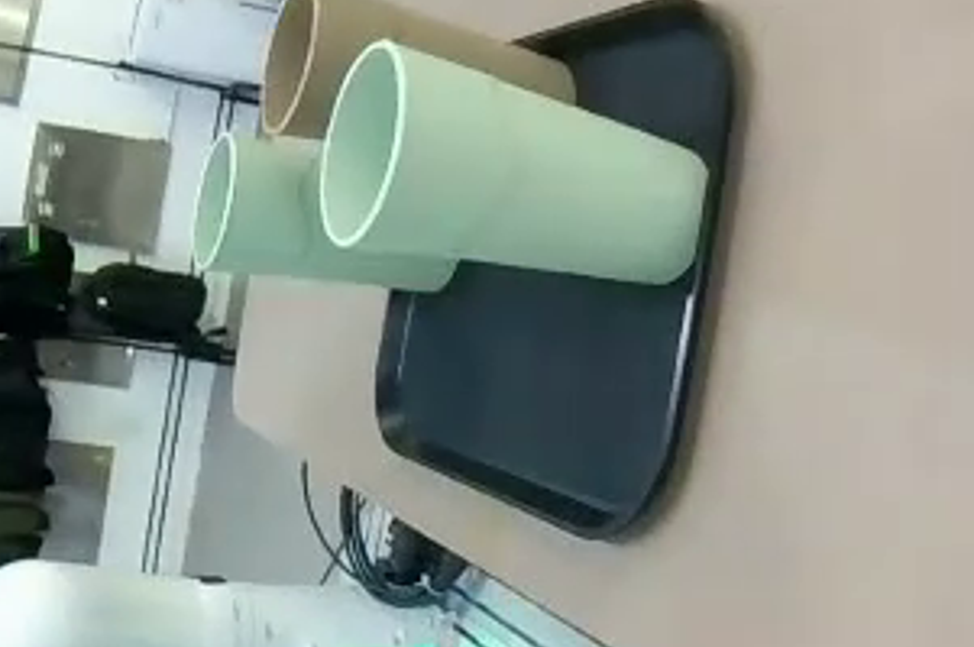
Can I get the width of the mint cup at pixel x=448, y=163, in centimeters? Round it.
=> 7
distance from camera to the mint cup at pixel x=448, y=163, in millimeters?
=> 441
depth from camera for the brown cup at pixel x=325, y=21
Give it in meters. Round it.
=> 0.55
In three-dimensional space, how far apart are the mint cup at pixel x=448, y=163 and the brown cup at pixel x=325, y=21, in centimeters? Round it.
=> 16
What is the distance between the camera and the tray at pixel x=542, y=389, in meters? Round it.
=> 0.62
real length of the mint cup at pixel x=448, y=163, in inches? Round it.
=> 7
